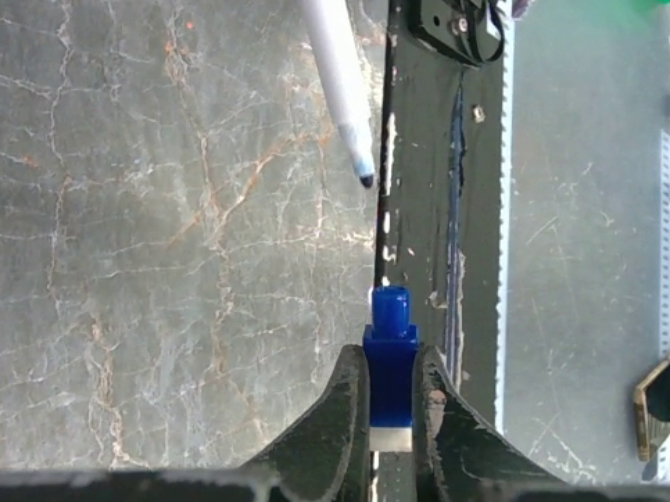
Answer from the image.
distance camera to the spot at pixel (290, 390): 0.276 meters
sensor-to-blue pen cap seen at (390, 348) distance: 0.132 meters
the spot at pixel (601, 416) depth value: 0.511 meters
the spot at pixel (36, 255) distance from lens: 0.207 meters
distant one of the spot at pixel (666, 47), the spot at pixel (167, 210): The spot at pixel (666, 47)
